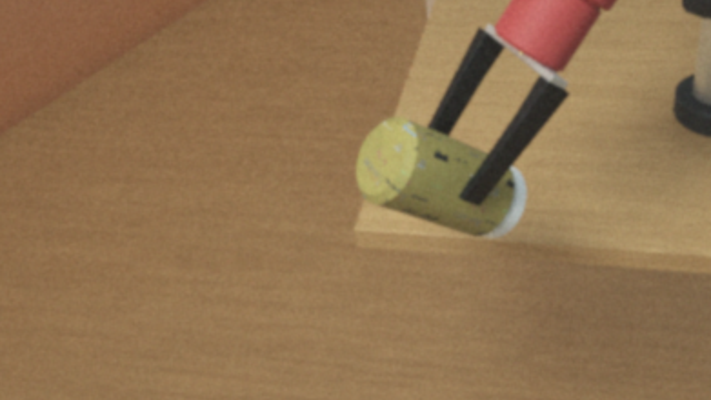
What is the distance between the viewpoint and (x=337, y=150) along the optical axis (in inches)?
100.22

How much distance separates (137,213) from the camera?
8.071ft

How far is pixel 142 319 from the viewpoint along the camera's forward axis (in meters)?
2.18

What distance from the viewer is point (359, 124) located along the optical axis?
262.1 centimetres

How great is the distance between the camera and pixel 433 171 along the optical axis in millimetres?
646

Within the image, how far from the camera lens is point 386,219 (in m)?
0.98

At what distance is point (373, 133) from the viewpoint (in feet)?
2.21
